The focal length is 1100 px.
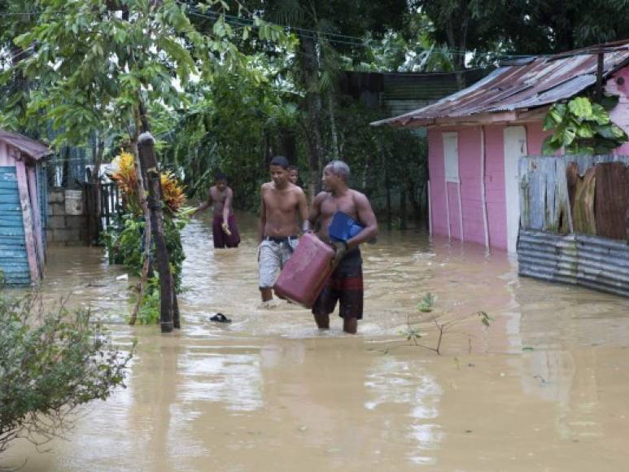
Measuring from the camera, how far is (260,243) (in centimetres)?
1139

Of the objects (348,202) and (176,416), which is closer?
(176,416)

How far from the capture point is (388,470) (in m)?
5.57

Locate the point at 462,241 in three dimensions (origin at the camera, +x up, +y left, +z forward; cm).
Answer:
(-10, -270, 2002)

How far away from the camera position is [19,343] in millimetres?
5239

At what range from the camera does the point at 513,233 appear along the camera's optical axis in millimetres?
17386

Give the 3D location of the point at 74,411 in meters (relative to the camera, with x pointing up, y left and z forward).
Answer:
(-1.08, 1.48, 6.77)

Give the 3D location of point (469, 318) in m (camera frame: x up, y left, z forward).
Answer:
(-0.80, -1.51, 10.71)

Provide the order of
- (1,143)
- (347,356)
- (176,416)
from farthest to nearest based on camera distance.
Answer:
(1,143), (347,356), (176,416)

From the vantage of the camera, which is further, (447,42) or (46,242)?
(447,42)

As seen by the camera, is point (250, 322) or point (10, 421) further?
point (250, 322)

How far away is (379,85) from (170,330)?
18.2m

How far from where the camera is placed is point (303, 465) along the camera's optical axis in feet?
18.6

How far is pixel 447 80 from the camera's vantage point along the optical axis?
89.5 ft

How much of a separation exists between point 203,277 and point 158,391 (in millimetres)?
7842

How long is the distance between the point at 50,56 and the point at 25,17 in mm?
5145

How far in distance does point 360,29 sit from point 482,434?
61.3 feet

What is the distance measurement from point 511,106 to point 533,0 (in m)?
8.05

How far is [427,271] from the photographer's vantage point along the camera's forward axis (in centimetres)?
1537

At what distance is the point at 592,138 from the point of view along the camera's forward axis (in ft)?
47.2

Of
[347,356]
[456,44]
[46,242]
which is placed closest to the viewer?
[347,356]

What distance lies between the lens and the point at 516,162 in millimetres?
17370

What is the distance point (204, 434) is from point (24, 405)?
1413mm
